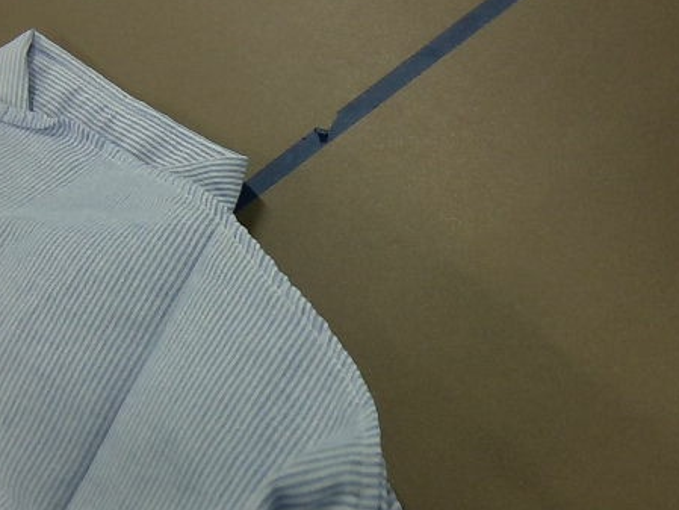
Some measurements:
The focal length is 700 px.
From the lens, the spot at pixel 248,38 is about 324 mm away.
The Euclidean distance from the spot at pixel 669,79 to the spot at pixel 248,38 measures 177 mm.
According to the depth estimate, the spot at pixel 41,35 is 346 mm from the camera.
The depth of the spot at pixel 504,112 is 270 mm.
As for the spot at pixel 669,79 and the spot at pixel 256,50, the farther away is the spot at pixel 256,50.
